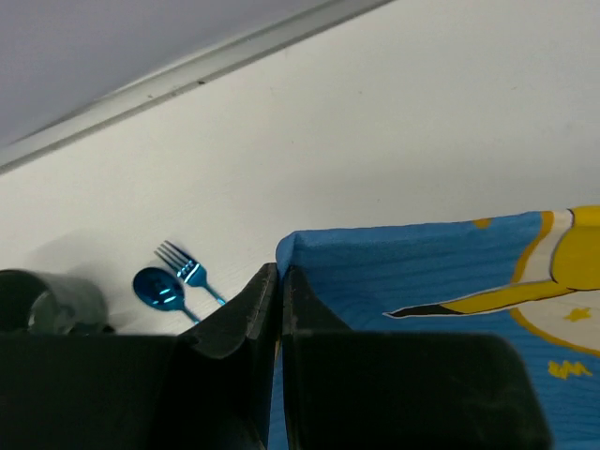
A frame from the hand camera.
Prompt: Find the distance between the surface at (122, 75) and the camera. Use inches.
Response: 16.4 in.

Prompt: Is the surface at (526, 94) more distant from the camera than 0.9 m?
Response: No.

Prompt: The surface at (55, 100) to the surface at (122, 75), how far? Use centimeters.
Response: 7.8 cm.

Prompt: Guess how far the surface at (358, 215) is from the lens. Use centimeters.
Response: 40.3 cm.

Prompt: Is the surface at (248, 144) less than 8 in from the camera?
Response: No.

